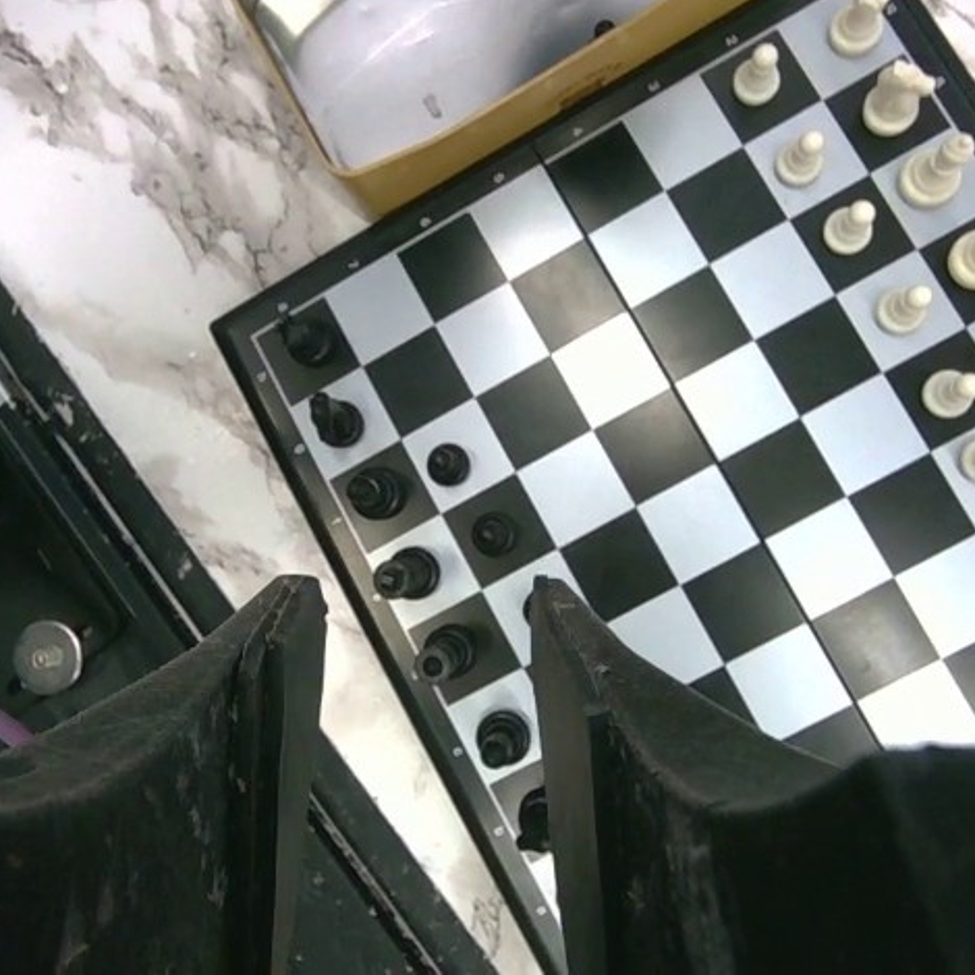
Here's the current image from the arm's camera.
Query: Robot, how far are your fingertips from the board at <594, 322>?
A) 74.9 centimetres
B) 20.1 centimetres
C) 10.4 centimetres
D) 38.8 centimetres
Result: B
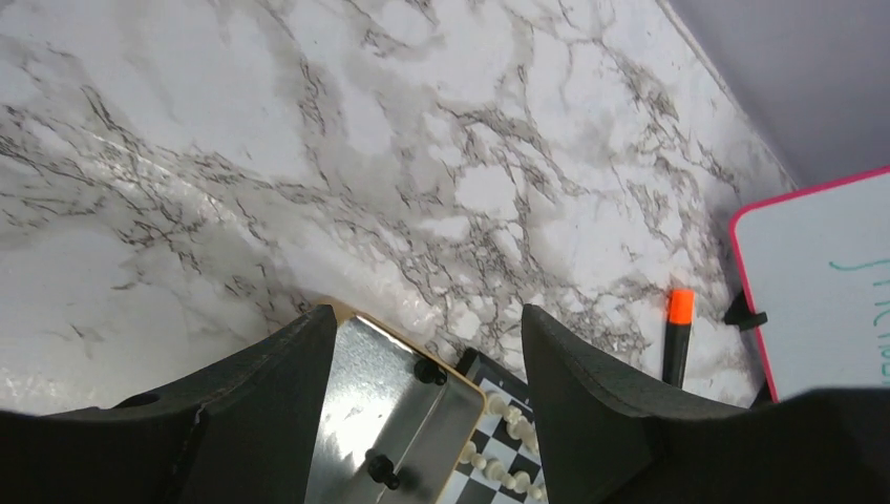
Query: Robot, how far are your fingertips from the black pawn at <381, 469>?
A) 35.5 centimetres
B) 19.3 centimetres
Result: B
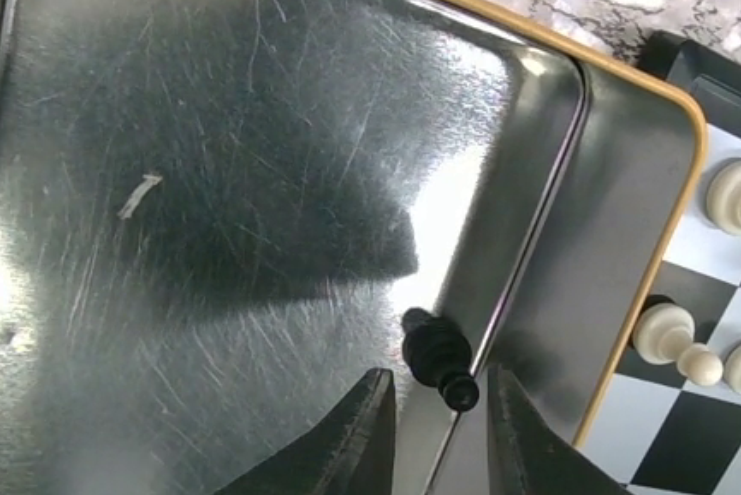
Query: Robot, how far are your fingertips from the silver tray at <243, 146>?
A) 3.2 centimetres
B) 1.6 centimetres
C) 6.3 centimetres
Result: C
